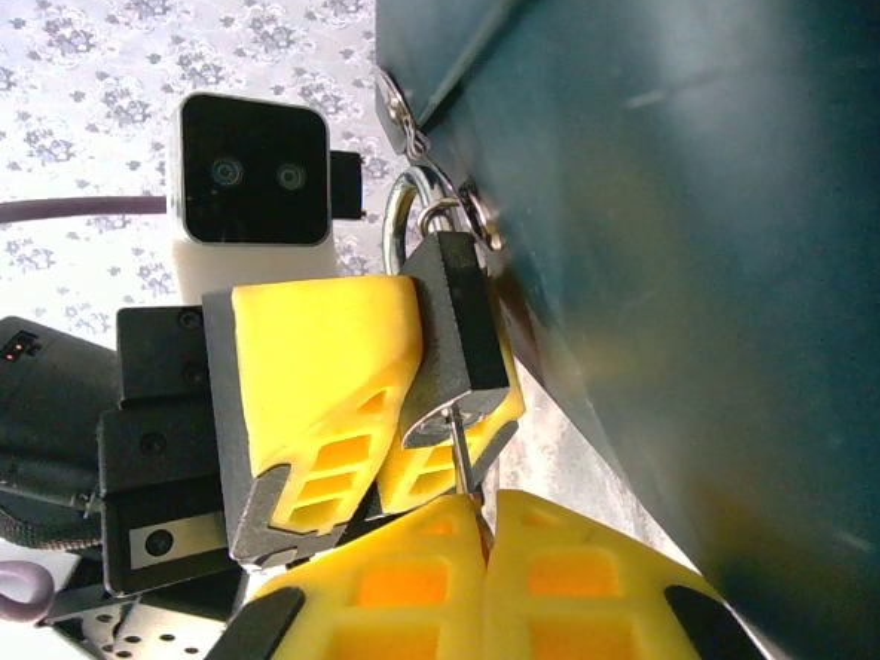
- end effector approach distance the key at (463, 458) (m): 0.01
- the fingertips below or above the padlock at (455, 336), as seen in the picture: below
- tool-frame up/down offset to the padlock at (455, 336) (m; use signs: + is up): 0.03
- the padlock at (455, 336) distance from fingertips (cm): 3
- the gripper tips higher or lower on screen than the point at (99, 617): higher
